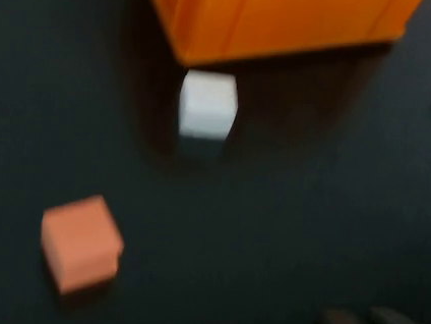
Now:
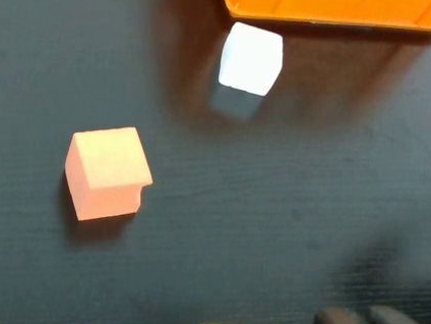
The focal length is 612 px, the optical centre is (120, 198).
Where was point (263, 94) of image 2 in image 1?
[224, 137]
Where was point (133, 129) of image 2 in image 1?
[100, 198]
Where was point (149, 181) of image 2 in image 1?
[120, 248]
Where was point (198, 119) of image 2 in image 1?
[165, 171]
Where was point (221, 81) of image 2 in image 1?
[181, 132]
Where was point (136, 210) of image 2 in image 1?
[114, 274]
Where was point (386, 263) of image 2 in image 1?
[363, 283]
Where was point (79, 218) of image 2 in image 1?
[62, 289]
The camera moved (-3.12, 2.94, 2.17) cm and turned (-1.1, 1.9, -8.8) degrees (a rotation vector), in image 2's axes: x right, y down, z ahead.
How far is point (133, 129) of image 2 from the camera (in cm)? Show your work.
In image 1: (100, 198)
Lens distortion: small
Corrected for the turn = (100, 198) rotated by (1.1, -1.9, 8.8) degrees = (81, 182)
Parallax in y = 182 - 129 = 53 px
Pixels from centre = 182 - 198 = -16 px
Depth = (focal length * move down - pixels from centre * move ahead) / parallax = (612 * 2.94 - (-16) * 2.17) / 53 = (1799.28 - (-34.72)) / 53 = 1834 / 53 = 34.6 cm
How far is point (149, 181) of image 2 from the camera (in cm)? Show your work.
In image 1: (120, 248)
Lens distortion: small
Corrected for the turn = (120, 248) rotated by (1.1, -1.9, 8.8) degrees = (93, 234)
Parallax in x = 93 - 149 = -56 px
Pixels from centre = 93 - 120 = -27 px
Depth = (focal length * move right - pixels from centre * move ahead) / parallax = (612 * (-3.12) - (-27) * 2.17) / (-56) = (-1909.44 - (-58.59)) / (-56) = -1850.85 / (-56) = 33.1 cm
